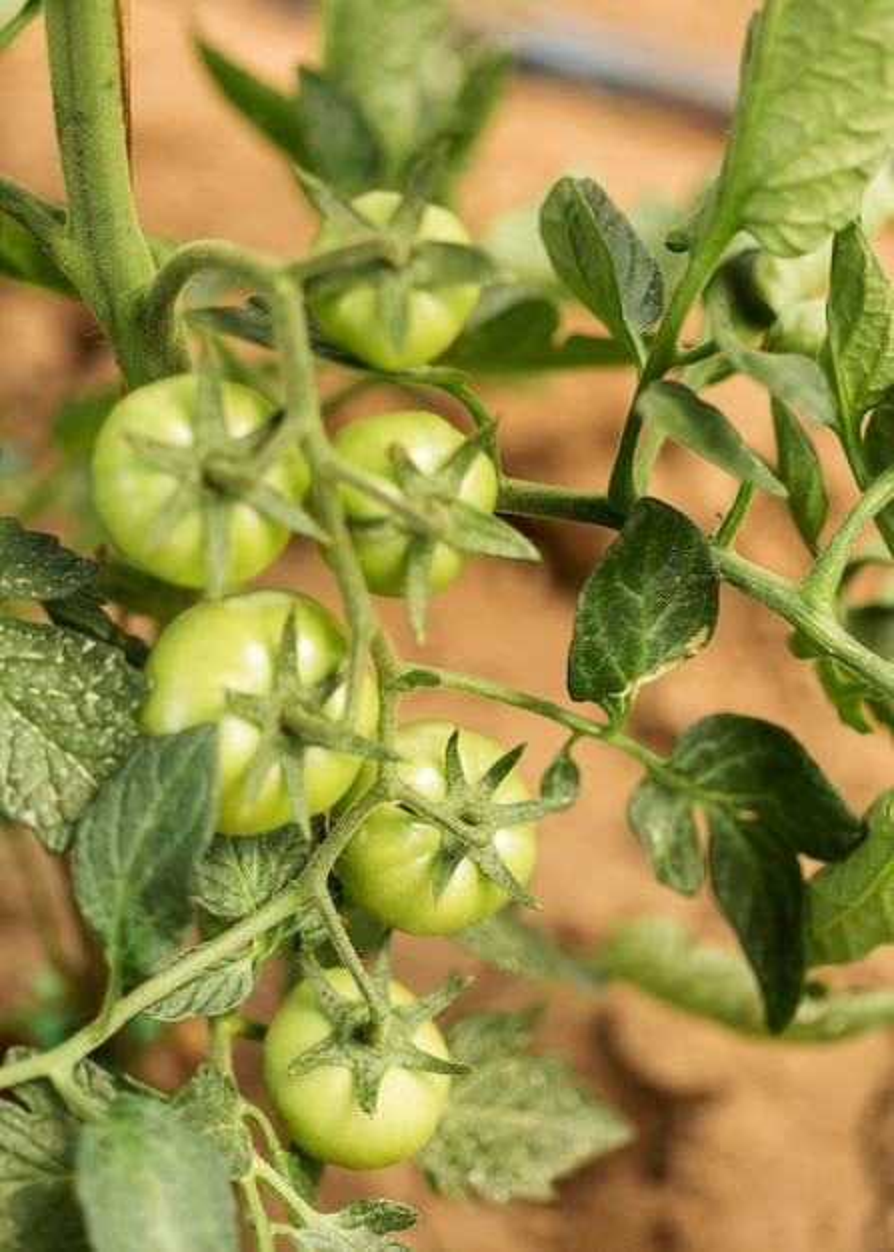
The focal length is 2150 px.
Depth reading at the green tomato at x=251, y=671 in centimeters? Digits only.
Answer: 45.8
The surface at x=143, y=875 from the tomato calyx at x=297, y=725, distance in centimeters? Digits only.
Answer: 4.9
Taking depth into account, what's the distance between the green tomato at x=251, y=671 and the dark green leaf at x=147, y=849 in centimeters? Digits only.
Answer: 4.5
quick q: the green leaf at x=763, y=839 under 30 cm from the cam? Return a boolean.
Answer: false
